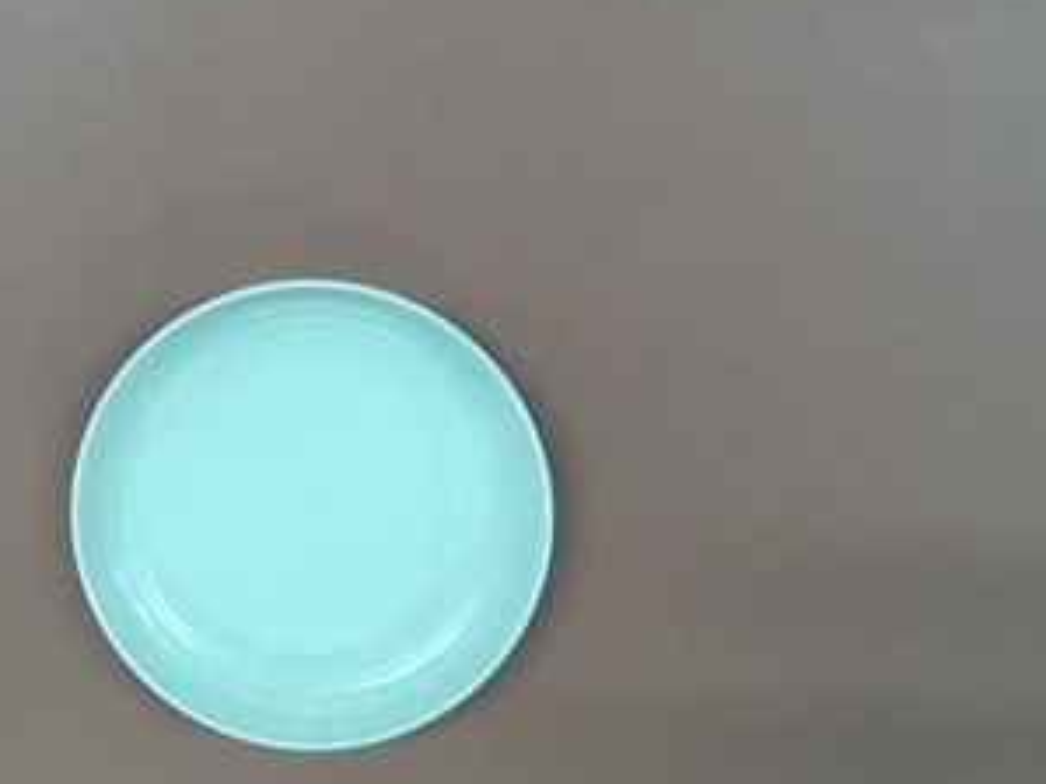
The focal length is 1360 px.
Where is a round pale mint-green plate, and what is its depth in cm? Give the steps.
Location: (309, 481)
Opposite edges: (71, 516), (550, 516)
Size in the image = 550 − 71 = 479 px
Actual size ≈ 19.8 cm
Depth = focal length × actual size / size in the image = 1360 × 19.8 / 479 = 56.2 cm
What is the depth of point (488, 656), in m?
0.567
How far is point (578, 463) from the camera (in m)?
0.574
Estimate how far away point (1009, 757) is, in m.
0.588
